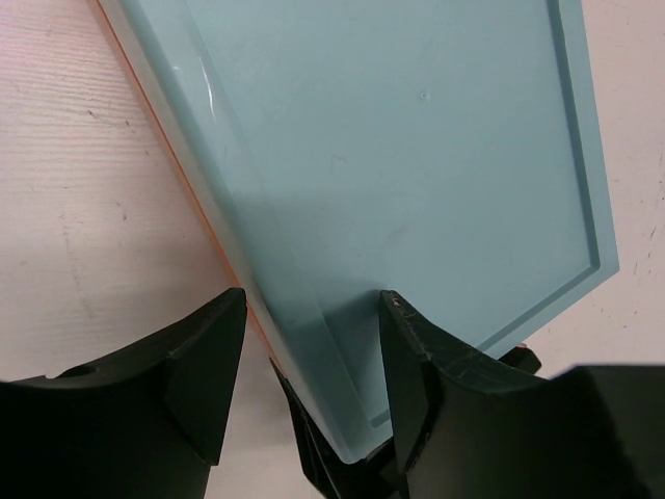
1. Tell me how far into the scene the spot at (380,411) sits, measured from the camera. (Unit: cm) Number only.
15.7
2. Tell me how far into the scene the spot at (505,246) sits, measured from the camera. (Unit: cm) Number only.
16.9
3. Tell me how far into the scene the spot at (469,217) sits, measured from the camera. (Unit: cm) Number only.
15.9
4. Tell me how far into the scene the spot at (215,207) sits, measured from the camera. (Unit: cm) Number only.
12.7
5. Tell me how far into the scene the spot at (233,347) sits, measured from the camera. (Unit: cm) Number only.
13.0
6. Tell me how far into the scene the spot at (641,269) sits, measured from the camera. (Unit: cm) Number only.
45.5
